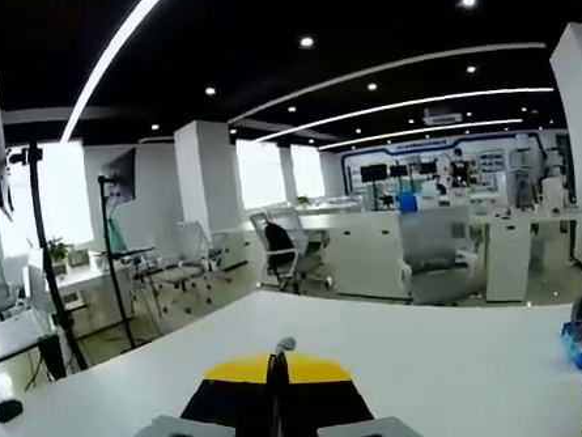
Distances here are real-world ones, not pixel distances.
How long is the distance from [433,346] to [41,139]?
548.1 centimetres

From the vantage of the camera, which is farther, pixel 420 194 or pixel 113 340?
pixel 420 194

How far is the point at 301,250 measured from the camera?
8.881 ft

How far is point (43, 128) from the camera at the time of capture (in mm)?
2898

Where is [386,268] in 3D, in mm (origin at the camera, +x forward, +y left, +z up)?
(2418, -883, -454)

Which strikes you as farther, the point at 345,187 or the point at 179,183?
the point at 345,187

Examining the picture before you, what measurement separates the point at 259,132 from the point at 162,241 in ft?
9.104

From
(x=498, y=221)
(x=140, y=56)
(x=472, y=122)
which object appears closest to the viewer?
(x=498, y=221)

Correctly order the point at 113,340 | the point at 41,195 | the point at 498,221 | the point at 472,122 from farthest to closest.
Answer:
the point at 472,122
the point at 41,195
the point at 113,340
the point at 498,221

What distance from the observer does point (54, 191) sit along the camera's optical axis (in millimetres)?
3284

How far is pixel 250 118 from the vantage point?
500.6 centimetres

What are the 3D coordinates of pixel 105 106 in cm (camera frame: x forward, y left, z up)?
(317.3, 269.4, 170.0)

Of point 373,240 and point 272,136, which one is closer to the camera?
point 373,240

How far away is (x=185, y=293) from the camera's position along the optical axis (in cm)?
338.5

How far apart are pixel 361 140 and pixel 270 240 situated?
144.28 inches

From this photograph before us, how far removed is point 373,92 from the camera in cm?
430.7

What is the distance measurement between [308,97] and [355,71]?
48.10 inches

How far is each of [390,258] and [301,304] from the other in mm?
1645

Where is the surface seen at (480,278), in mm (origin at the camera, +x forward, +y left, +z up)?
(1979, -1676, -496)

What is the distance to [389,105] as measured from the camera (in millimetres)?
4704

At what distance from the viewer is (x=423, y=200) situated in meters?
2.788

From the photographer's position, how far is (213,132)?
14.912 ft

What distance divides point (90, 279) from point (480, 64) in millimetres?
5348
